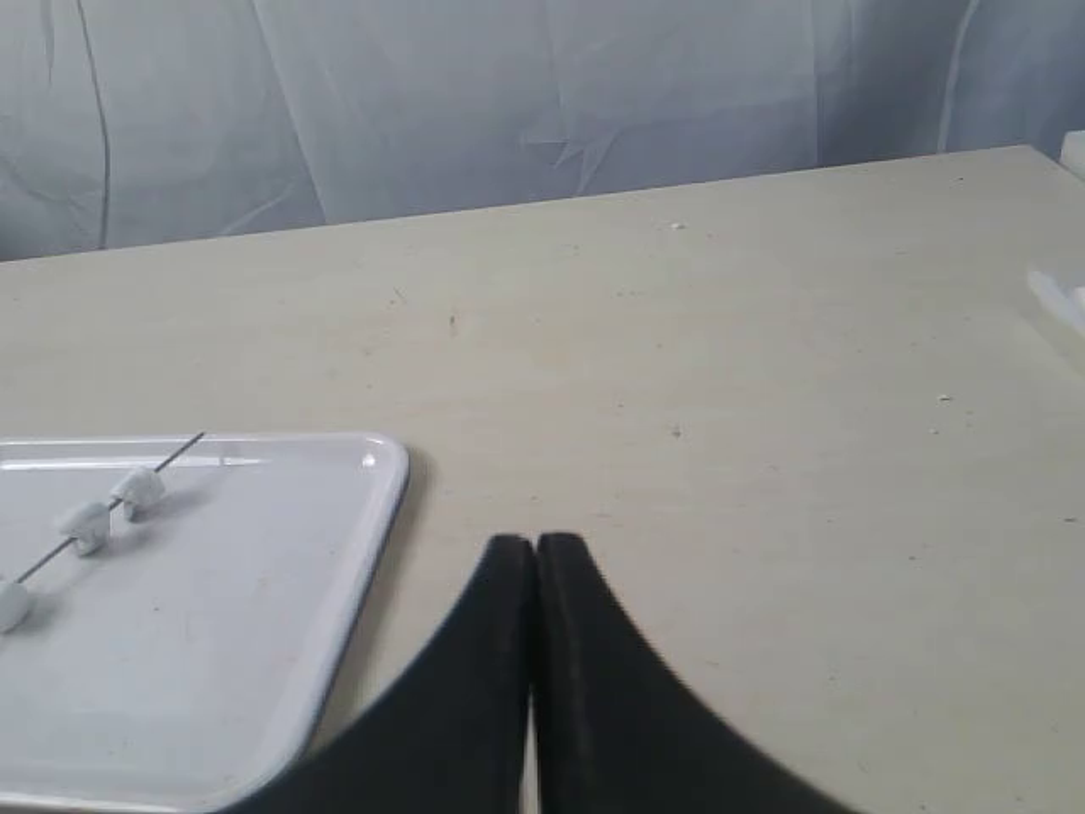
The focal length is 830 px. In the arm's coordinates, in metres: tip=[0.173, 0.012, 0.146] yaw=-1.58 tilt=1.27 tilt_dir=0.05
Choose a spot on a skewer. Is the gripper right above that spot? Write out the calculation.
Skewer: pixel (178, 451)
Where the gripper would land: below the image
Error right in the image ≈ -0.216 m
Error up in the image ≈ 0.246 m
Image right, in the arm's axes = (cos(yaw), sin(yaw)) = (cos(-1.58), sin(-1.58)) = (-0.009, -1.000)
Image up, in the arm's axes = (-sin(yaw), cos(yaw)) = (1.000, -0.009)
Move = error right · image right + error up · image up = -0.216 · (-0.009, -1.000) + 0.246 · (1.000, -0.009) = (0.248, 0.214) m
Target = tip + move = (0.173, 0.012) + (0.248, 0.214) = (0.421, 0.226) m
Length of the move = √(0.248² + 0.214²) = 0.328 m
Lined up (within 0.02 m)? 0.328 ≥ 0.02, so no
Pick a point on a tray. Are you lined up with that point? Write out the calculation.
Tray: pixel (256, 645)
Where the gripper would land: below the image
Error right in the image ≈ -0.139 m
Error up in the image ≈ 0.123 m
Image right, in the arm's axes = (cos(yaw), sin(yaw)) = (cos(-1.58), sin(-1.58)) = (-0.009, -1.000)
Image up, in the arm's axes = (-sin(yaw), cos(yaw)) = (1.000, -0.009)
Move = error right · image right + error up · image up = -0.139 · (-0.009, -1.000) + 0.123 · (1.000, -0.009) = (0.124, 0.138) m
Target = tip + move = (0.173, 0.012) + (0.124, 0.138) = (0.297, 0.150) m
Length of the move = √(0.124² + 0.138²) = 0.186 m
Lined up (within 0.02 m)? 0.186 ≥ 0.02, so no
